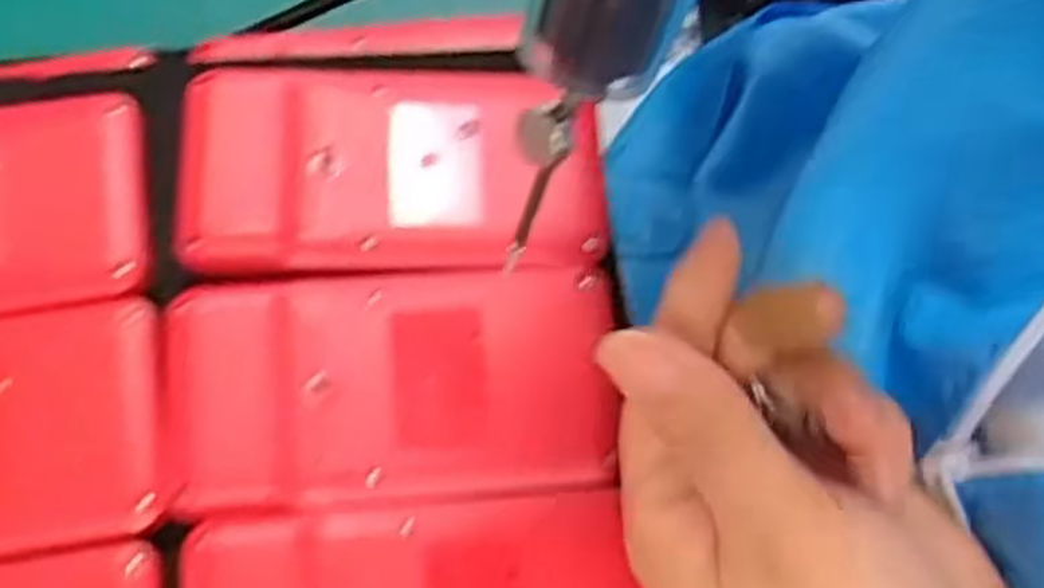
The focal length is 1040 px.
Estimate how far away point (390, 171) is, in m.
0.29
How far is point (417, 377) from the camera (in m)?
0.27
